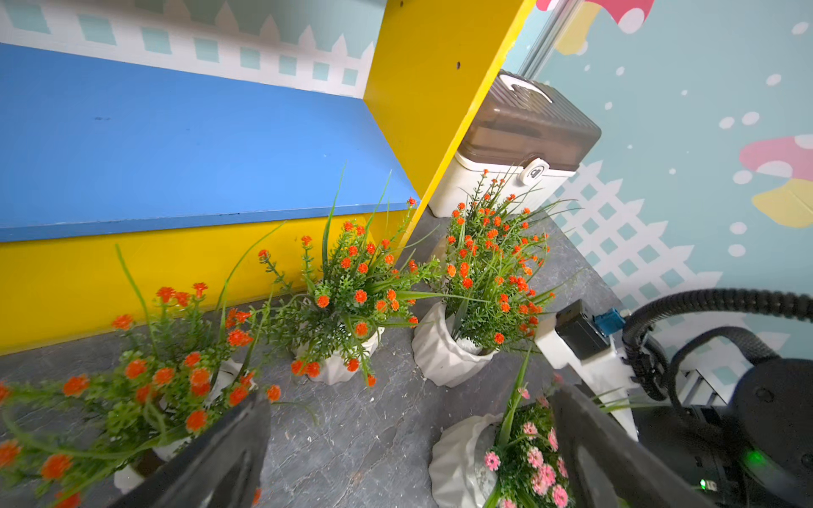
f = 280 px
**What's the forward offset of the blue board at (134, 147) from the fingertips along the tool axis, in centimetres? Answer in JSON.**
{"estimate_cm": 17.5}

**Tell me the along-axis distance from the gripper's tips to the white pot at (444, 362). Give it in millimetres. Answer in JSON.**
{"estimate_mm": 168}

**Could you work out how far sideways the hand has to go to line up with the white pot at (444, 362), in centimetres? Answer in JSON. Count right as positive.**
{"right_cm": 3.9}

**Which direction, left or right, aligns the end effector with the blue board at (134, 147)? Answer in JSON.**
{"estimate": "left"}

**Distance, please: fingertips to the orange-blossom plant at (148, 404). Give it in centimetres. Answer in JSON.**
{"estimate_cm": 13.5}

